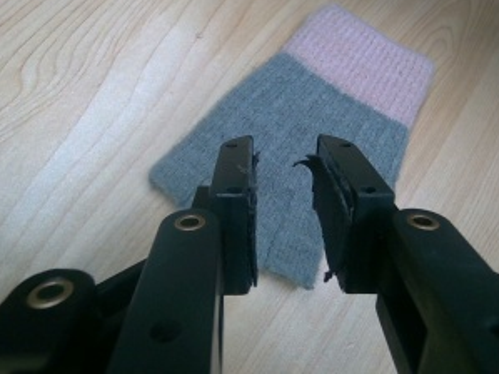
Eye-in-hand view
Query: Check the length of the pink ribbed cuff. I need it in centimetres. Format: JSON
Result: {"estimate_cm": 9}
